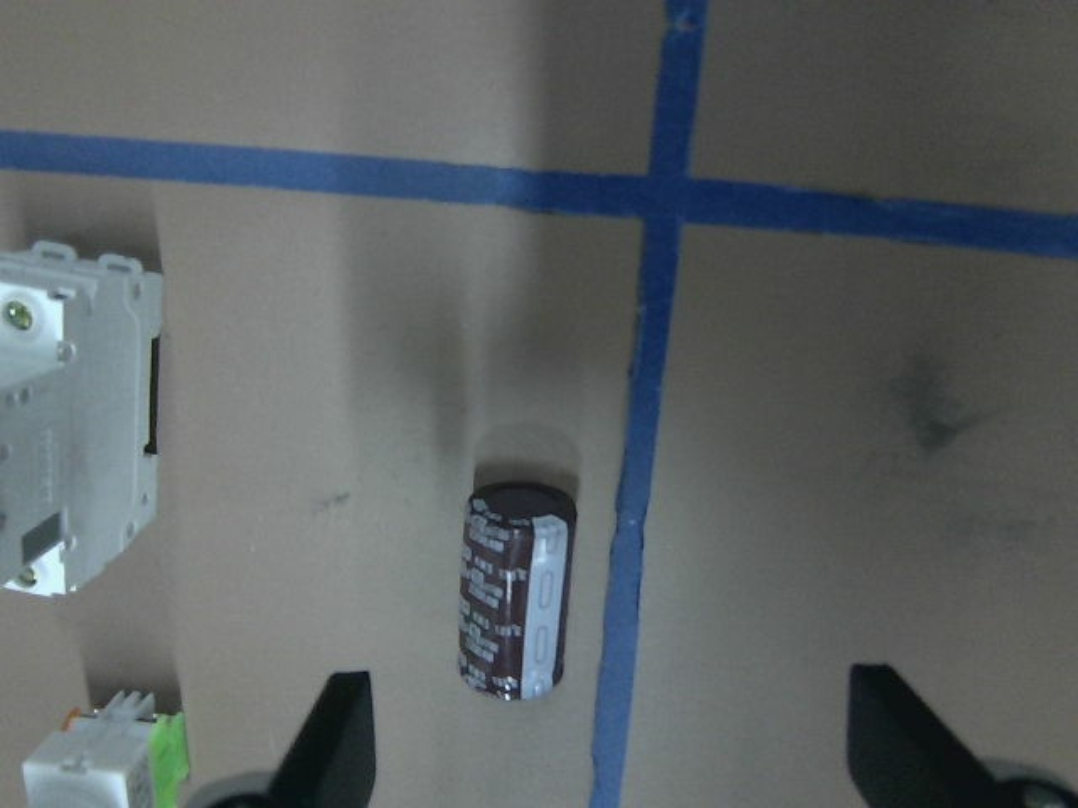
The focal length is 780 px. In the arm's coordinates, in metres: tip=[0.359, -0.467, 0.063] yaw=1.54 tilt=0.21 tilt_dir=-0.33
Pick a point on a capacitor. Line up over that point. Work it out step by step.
Capacitor: at (517, 522)
Where the gripper would land: (601, 535)
Gap right in the picture ~ -0.021 m
Gap up in the picture ~ 0.016 m
Picture right, in the arm's axes = (cos(yaw), sin(yaw)) = (cos(1.54), sin(1.54)) = (0.031, 1.000)
Picture up, in the arm's axes = (-sin(yaw), cos(yaw)) = (-1.000, 0.031)
Move = gap right * picture right + gap up * picture up = -0.021 * (0.031, 1.000) + 0.016 * (-1.000, 0.031) = (-0.017, -0.021) m
Goal = tip + move = (0.359, -0.467) + (-0.017, -0.021) = (0.342, -0.488) m
Length of the move = sqrt((-0.017)**2 + (-0.021)**2) = 0.027 m
Already lined up (within 0.02 m)? 0.027 >= 0.02, so no
